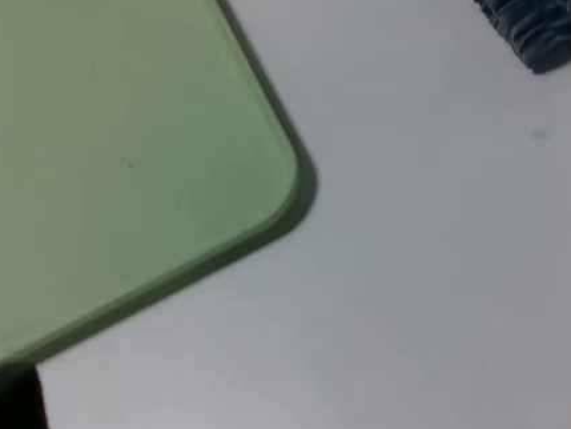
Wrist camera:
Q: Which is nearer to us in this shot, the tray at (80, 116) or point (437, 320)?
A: Point (437, 320) is closer.
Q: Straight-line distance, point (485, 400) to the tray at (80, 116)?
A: approx 28.2 cm
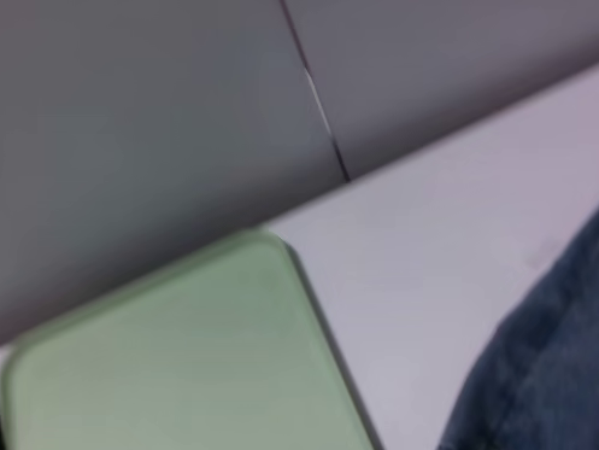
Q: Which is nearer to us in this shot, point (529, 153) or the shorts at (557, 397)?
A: The shorts at (557, 397) is closer.
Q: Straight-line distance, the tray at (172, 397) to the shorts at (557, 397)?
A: approx 26.0 cm
